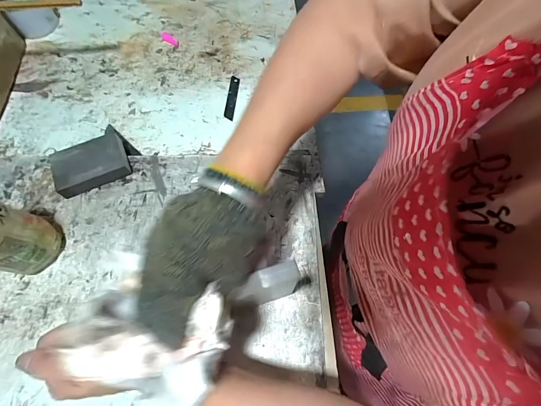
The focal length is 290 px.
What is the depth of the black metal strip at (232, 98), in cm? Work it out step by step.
Endpoints: (235, 76), (227, 119)
Physical size ≈ 7.8 cm
Size in pixels = sqrt((235 - 227)^2 + (119 - 76)^2) = 44 px
Depth = focal length * physical size / size in pixels = 290 * 7.8 / 44 = 51.4 cm
